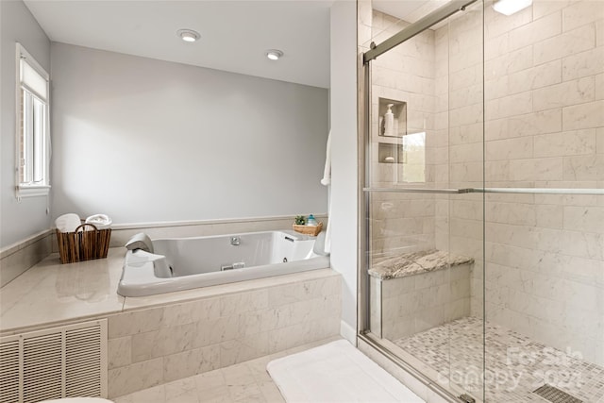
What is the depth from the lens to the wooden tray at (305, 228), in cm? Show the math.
Edges: (292, 229), (322, 227)
Physical span parallel to the image plane ≈ 32.2 cm
Apparent span = √((322 - 292)² + (229 - 227)²) = 30 px
Focal length ≈ 300 px
Depth = focal length · physical span / apparent span = 300 · 32.2 / 30 = 322.0 cm
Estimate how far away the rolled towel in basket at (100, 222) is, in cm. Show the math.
Edges: (84, 221), (112, 221)
Physical span parallel to the image plane ≈ 23.0 cm
Apparent span = 112 - 84 = 28 px
Depth = focal length · physical span / apparent span = 300 · 23.0 / 28 = 246.4 cm
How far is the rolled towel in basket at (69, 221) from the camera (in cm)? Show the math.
Edges: (54, 222), (81, 222)
Physical span parallel to the image plane ≈ 21.4 cm
Apparent span = 81 - 54 = 27 px
Depth = focal length · physical span / apparent span = 300 · 21.4 / 27 = 237.8 cm
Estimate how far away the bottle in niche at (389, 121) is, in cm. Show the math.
Edges: (389, 103), (389, 136)
Physical span parallel to the image plane ≈ 20.6 cm
Apparent span = 136 - 103 = 33 px
Depth = focal length · physical span / apparent span = 300 · 20.6 / 33 = 187.3 cm
